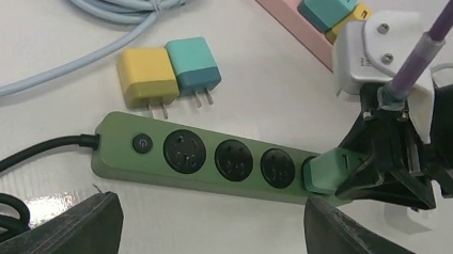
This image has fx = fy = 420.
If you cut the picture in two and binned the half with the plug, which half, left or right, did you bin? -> Right
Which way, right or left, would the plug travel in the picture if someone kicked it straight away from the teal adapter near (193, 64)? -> Right
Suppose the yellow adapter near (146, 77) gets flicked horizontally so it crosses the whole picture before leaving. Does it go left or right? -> Right
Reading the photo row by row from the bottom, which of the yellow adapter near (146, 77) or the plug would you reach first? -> The plug
